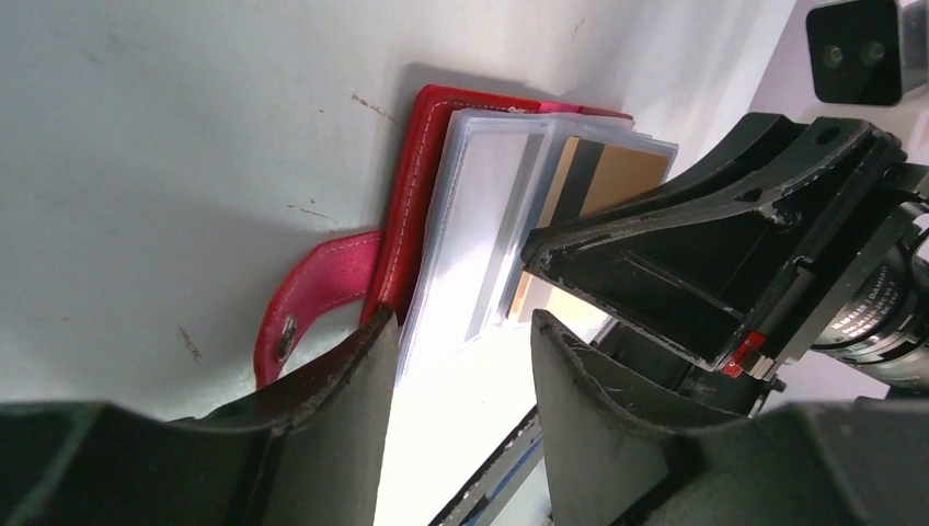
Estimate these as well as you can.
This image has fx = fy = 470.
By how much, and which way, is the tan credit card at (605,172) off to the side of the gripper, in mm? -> 61 millimeters right, more or less.
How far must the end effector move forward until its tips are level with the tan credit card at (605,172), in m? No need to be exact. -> Close to 0.08 meters.
